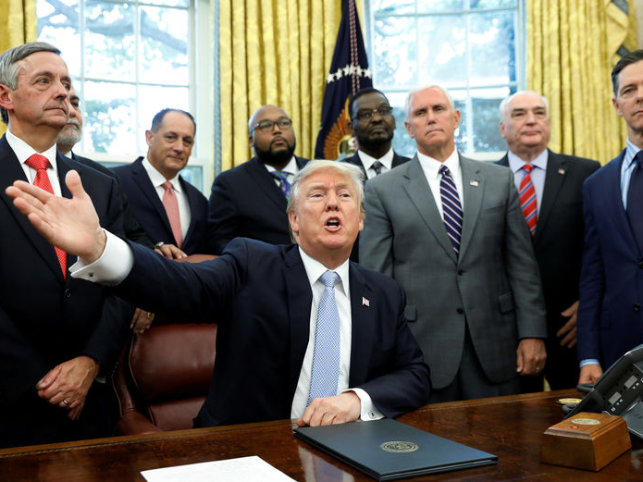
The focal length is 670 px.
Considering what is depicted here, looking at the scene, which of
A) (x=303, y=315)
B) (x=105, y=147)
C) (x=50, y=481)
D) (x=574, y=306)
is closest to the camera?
(x=50, y=481)

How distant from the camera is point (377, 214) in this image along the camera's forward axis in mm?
2831

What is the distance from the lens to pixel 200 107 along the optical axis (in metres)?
5.62

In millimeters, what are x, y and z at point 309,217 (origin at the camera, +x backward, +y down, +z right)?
(-2111, -73, -38)

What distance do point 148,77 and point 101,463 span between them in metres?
4.66

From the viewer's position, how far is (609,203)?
104 inches

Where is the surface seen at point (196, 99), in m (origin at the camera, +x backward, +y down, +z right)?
(-5.64, -1.20, -1.06)

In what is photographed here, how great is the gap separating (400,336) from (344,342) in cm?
22

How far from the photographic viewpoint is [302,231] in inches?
83.8

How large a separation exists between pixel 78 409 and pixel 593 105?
16.1 feet

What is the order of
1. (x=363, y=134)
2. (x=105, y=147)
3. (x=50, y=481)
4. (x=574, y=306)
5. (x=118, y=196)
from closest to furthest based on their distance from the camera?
(x=50, y=481) → (x=118, y=196) → (x=574, y=306) → (x=363, y=134) → (x=105, y=147)

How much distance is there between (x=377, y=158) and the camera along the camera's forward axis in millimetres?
3843

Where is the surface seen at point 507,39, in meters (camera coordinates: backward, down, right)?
(-6.00, -1.81, 1.67)

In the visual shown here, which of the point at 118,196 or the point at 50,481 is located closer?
the point at 50,481

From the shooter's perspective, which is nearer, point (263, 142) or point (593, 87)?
point (263, 142)

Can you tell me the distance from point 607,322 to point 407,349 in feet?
3.11

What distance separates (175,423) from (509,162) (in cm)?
215

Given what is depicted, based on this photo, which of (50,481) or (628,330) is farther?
(628,330)

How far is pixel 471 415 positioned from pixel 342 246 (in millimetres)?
648

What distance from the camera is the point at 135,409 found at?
7.74 feet

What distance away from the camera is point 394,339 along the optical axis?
6.90ft

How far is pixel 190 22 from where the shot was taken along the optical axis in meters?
5.65

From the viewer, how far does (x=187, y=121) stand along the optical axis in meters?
3.83
